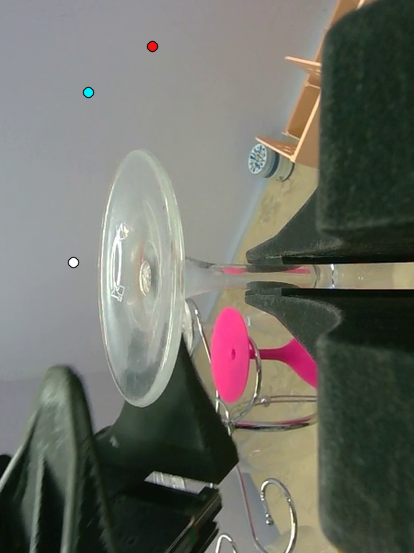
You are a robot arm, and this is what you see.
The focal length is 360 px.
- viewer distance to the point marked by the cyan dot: 22.9 in
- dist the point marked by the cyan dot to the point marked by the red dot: 5.1 in
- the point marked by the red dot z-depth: 22.8 in
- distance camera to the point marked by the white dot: 29.5 in
